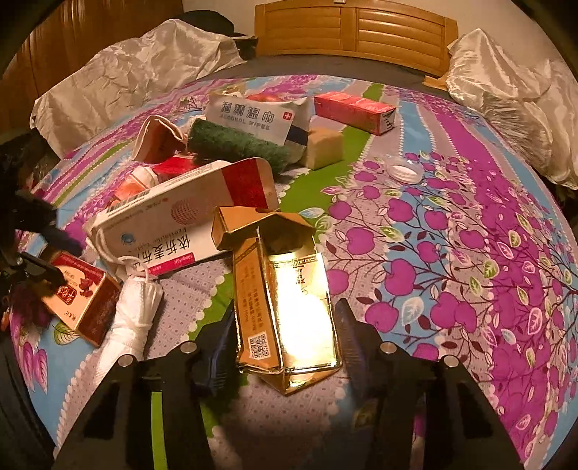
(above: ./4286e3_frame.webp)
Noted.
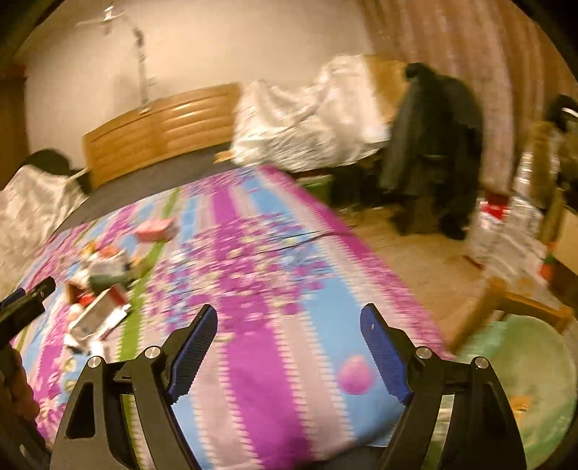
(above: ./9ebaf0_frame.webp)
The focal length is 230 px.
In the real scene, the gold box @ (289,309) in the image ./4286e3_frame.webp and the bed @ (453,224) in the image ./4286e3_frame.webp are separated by 14.7 cm, point to point.
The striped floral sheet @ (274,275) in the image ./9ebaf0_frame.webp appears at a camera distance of 34.9 cm.
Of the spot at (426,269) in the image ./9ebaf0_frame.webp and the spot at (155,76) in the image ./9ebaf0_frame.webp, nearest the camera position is the spot at (426,269) in the image ./9ebaf0_frame.webp.
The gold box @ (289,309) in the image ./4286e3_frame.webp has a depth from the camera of 10.2 cm.
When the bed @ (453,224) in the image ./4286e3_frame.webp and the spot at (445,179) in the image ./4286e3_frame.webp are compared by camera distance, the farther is the spot at (445,179) in the image ./4286e3_frame.webp.
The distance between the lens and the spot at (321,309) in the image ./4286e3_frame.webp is 10.2 cm.
